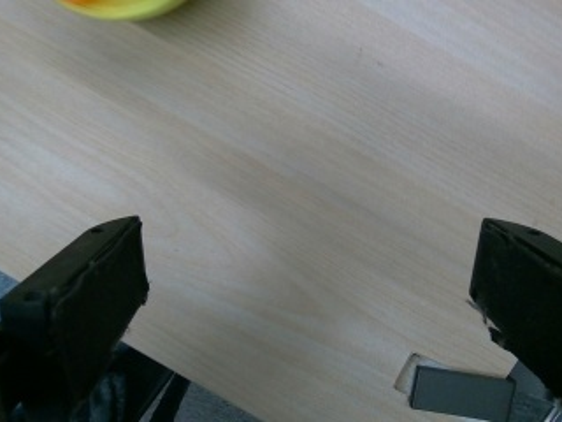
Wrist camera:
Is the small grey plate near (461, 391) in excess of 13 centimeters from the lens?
yes
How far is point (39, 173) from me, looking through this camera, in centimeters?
Maybe 17.8 centimeters.
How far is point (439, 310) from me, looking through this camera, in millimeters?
Its depth is about 176 millimeters.
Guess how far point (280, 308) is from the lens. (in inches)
The camera is 7.1 inches from point (280, 308).
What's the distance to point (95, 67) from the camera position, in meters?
The camera is 0.172 meters from point (95, 67).
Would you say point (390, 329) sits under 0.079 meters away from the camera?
no
